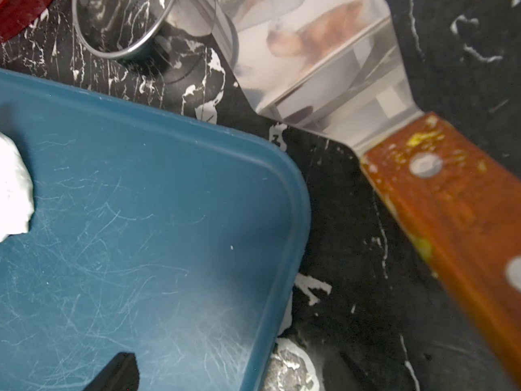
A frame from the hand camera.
Is the dough at (1, 177) closer to the image's left edge than to its right edge?
yes
Suppose the image is mirrored across its vertical midline. Is the blue tray at (152, 265) then left or right of centre?
right
